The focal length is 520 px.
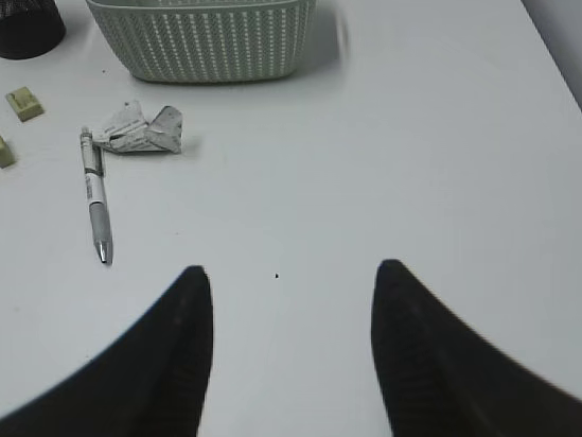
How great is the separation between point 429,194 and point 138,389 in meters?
0.366

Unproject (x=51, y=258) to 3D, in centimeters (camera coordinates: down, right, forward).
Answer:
(2.9, -17.7, 39.3)

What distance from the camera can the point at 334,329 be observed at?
351 millimetres

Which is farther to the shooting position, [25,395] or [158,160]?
[158,160]

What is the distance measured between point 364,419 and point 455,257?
134 millimetres

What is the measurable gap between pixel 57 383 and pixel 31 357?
0.027 meters

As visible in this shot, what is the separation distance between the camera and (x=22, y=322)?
1.195 ft

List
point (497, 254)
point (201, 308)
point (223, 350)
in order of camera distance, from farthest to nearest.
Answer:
point (497, 254) > point (223, 350) > point (201, 308)

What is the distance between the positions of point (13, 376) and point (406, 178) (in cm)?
31.3

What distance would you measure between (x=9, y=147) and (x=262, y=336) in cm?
28.9

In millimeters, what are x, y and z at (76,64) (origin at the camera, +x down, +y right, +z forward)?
(-157, -217, 527)

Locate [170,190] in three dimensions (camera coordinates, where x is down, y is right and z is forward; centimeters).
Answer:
(-2.3, -9.9, 42.6)

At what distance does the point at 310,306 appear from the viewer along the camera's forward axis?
1.186 feet

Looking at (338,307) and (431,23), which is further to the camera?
(431,23)

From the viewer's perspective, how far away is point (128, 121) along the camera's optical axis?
1.512 feet

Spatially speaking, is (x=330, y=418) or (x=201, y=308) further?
(x=330, y=418)

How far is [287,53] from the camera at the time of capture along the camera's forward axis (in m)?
0.471

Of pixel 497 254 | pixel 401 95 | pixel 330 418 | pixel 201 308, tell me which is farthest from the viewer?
pixel 401 95

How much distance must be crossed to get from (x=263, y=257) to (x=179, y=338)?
0.294m

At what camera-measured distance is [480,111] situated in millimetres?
465

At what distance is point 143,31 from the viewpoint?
0.441 m

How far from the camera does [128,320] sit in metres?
0.361

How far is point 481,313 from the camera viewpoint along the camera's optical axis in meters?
0.354
